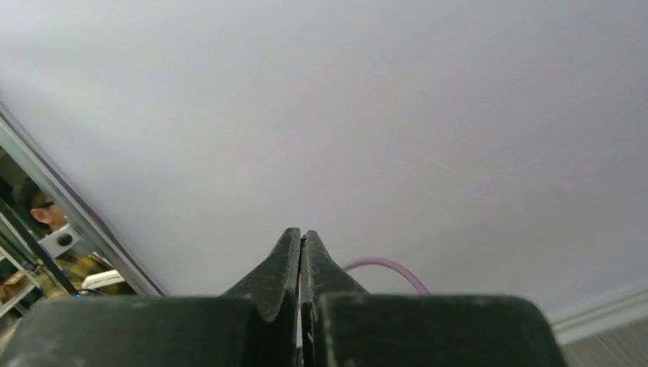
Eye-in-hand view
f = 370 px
(1) Work out whether the spot at pixel x=235, y=35 or the spot at pixel x=379, y=192 is the more distant one.
A) the spot at pixel x=379, y=192
B) the spot at pixel x=235, y=35
Solution: A
(2) I'd like to know how much farther the spot at pixel x=503, y=130 is than the spot at pixel x=342, y=288 from where the camera is.
A) 1054 mm
B) 504 mm
Solution: B
(3) Q: distance between the spot at pixel x=503, y=130 and the spot at pixel x=342, y=288?
A) 298 mm
B) 585 mm
C) 1148 mm
D) 152 mm
Solution: B
(4) Pick the nearer of the spot at pixel x=466, y=281 and the spot at pixel x=501, y=58.
A) the spot at pixel x=501, y=58
B) the spot at pixel x=466, y=281
Solution: A
(5) What's the camera's distance to the spot at pixel x=297, y=280?
A) 192 mm
B) 132 mm
C) 62 mm
D) 91 mm
Solution: D
